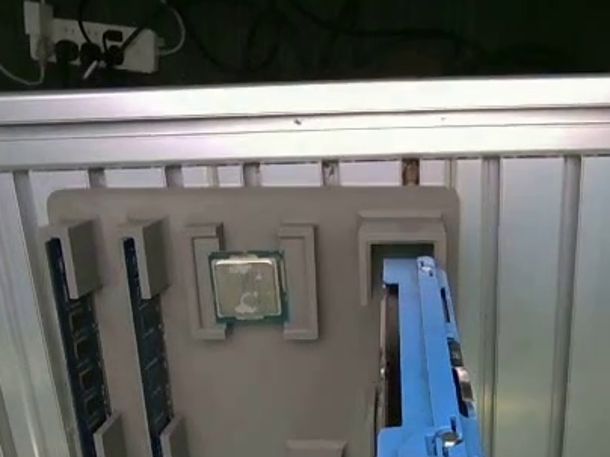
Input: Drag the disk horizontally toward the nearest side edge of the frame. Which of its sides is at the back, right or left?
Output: left
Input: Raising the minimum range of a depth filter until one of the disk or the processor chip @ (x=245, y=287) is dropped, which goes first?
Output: the disk
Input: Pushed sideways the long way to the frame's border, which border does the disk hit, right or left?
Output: left
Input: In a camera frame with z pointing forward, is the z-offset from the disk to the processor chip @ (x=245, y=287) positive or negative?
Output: positive
